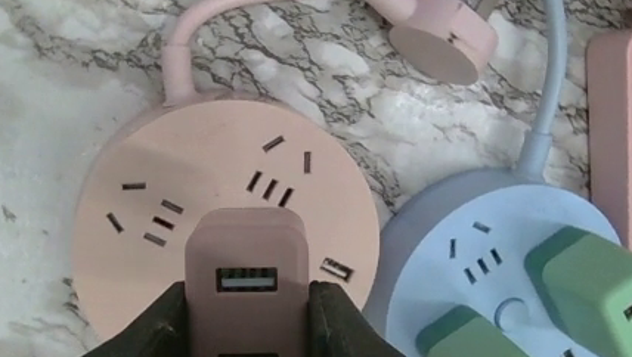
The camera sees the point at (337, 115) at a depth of 0.251m.
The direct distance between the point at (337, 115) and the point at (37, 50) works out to 0.111m.
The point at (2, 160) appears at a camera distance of 0.221m.
